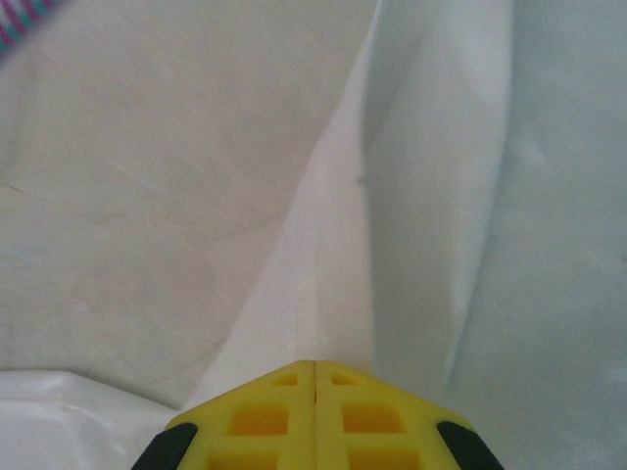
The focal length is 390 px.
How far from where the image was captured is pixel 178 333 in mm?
143

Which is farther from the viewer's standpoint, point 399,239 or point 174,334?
point 174,334

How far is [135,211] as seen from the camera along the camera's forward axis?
0.489 ft

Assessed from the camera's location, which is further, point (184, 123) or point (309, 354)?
point (184, 123)

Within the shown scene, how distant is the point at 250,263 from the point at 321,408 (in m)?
0.07

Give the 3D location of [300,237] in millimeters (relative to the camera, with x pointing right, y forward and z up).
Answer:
(-3, 118, 0)

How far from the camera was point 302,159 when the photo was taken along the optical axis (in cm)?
11.8

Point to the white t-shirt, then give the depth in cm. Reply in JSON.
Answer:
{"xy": [333, 225], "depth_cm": 11.2}

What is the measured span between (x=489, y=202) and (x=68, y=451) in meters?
0.21

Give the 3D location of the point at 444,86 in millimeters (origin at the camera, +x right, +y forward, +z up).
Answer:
(35, 100, 39)

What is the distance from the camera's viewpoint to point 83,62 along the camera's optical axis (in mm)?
157

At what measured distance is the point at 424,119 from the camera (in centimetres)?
10.1

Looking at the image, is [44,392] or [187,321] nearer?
[187,321]

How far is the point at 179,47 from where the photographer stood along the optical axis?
135 millimetres

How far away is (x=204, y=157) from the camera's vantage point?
134 millimetres

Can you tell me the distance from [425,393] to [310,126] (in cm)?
8.3

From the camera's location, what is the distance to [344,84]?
11.1 cm

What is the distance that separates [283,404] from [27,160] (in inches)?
6.97
